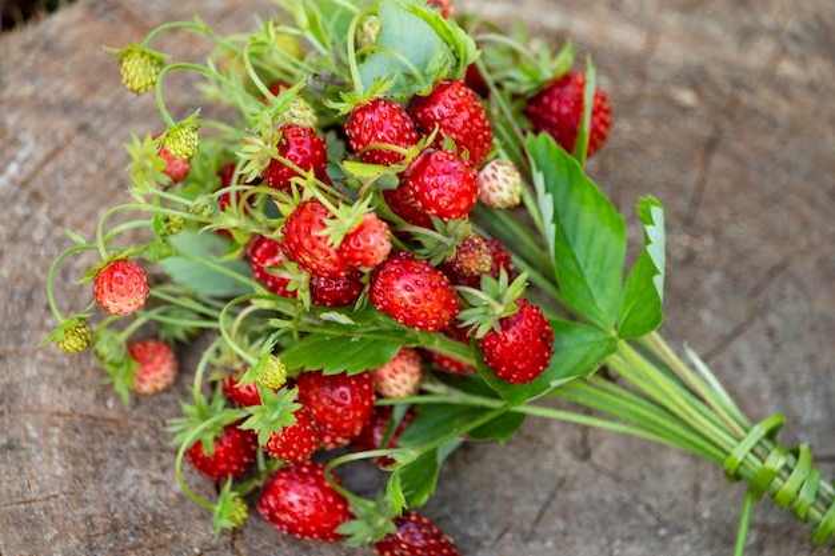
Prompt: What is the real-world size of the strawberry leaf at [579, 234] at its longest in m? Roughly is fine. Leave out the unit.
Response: 0.04

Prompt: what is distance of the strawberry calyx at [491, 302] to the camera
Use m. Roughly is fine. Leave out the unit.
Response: 0.25

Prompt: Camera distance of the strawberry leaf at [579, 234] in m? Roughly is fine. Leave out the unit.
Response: 0.29

